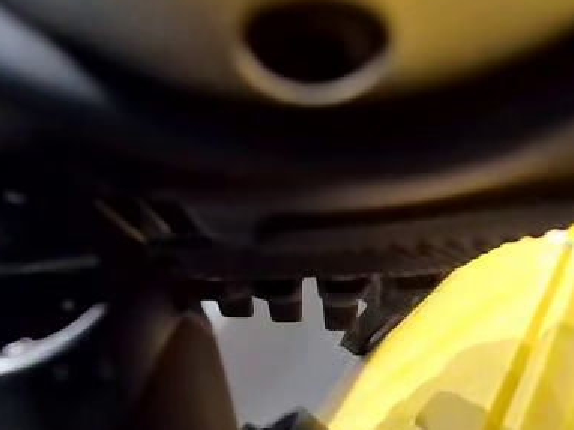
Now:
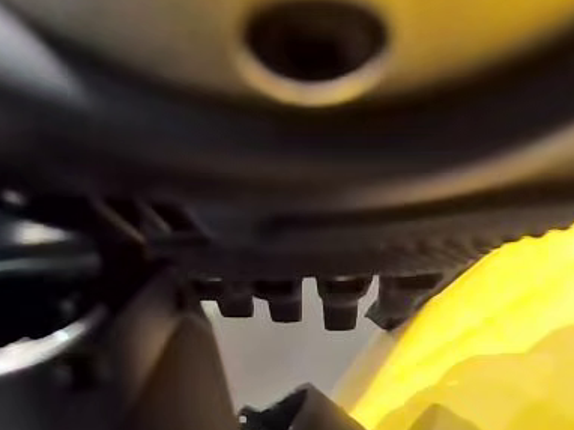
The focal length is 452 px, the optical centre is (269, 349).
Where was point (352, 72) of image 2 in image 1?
on the gripper
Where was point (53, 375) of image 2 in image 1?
on the gripper
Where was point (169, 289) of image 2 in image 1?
on the gripper
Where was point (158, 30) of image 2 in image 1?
on the gripper
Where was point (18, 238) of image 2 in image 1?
moved
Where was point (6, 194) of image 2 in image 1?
on the gripper
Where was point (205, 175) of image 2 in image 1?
on the gripper
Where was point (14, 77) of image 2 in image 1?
on the gripper
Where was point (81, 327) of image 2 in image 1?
on the gripper
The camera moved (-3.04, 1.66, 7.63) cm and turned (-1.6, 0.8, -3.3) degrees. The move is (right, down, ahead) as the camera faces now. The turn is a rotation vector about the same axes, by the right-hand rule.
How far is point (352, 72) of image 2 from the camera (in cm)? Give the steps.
Same point in image 1: it moves with the camera, so can't triangulate
Estimated depth ≈ 4.5 cm
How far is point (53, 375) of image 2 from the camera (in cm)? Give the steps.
Same point in image 1: it moves with the camera, so can't triangulate
Estimated depth ≈ 5.0 cm
